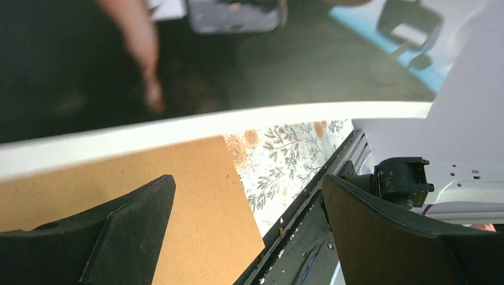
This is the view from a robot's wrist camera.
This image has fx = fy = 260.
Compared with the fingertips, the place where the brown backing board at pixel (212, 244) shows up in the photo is lower.
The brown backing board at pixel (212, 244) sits 0.128m from the gripper's fingertips.
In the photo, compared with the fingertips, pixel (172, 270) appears lower.
